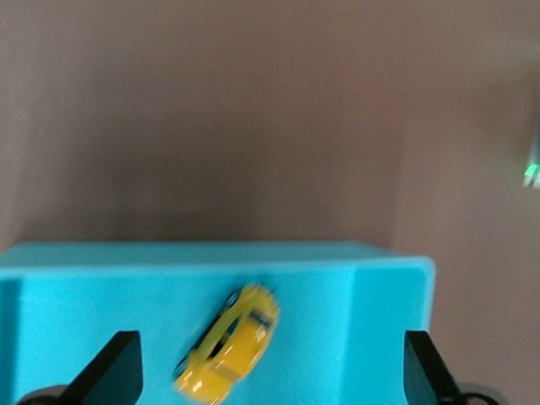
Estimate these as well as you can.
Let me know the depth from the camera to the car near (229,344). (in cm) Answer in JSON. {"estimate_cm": 34.5}
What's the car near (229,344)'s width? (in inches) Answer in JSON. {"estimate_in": 1.9}
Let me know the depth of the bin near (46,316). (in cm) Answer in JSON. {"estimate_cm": 32.9}
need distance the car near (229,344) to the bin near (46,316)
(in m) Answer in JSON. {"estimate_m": 0.137}
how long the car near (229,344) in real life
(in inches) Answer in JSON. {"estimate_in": 4.0}
